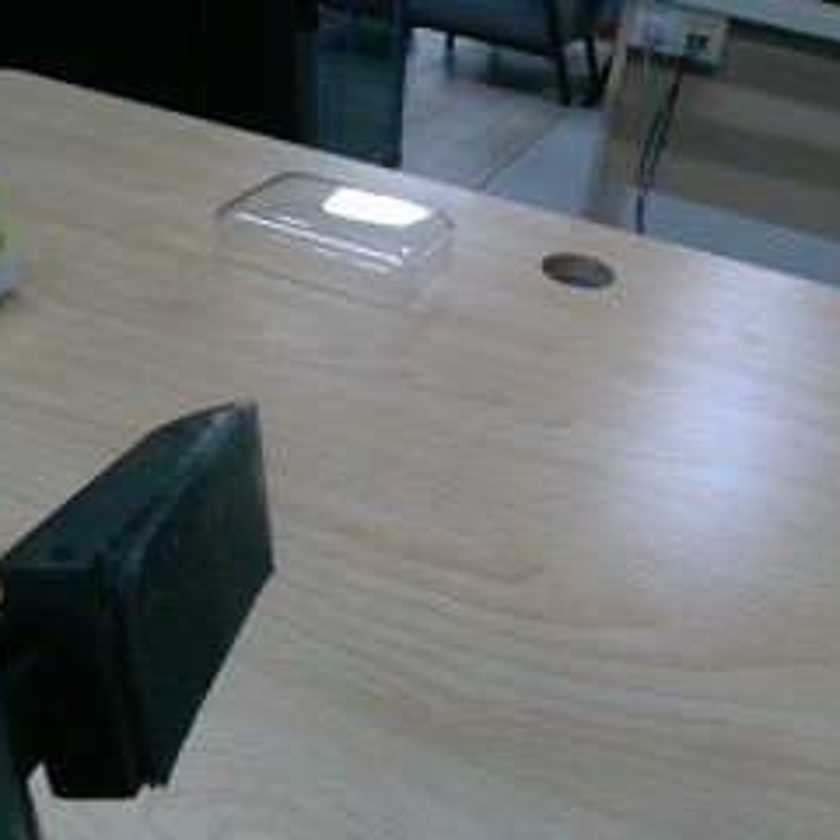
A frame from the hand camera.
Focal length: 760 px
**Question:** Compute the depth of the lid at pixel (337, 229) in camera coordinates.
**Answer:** 44.2cm.

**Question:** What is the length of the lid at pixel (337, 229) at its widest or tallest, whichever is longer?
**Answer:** My estimate is 13.2cm.

